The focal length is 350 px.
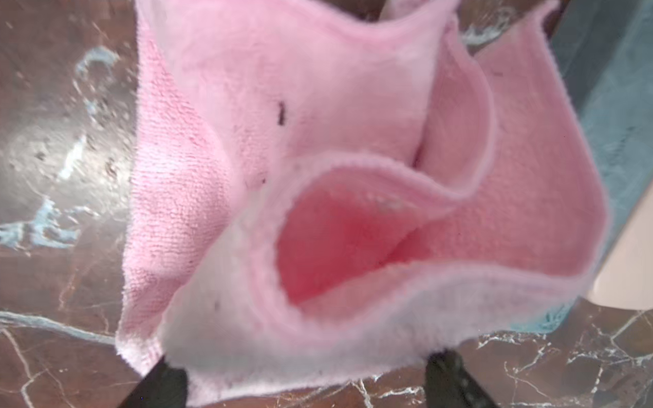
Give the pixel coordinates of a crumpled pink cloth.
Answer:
(343, 161)

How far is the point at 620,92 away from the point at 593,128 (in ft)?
0.056

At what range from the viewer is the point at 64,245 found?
15.2cm

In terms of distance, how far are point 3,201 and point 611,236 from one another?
294mm

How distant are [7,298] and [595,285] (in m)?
0.307

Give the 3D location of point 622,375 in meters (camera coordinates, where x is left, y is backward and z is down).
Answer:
(-0.253, -0.330, 0.135)

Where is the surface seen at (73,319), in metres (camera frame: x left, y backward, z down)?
(0.125, -0.169, 0.052)

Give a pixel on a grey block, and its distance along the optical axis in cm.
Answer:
[642, 76], 15.3 cm

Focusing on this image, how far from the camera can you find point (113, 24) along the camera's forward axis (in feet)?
0.395

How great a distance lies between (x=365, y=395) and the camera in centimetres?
25.0

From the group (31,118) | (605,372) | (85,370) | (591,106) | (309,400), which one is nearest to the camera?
(31,118)

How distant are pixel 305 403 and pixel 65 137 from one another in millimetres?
201

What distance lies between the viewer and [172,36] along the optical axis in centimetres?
11.1

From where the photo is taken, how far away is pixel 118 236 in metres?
0.157

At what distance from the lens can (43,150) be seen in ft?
0.436

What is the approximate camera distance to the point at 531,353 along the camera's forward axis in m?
0.279

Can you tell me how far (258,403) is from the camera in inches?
8.90

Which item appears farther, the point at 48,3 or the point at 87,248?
the point at 87,248

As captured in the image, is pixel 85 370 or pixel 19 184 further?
pixel 85 370
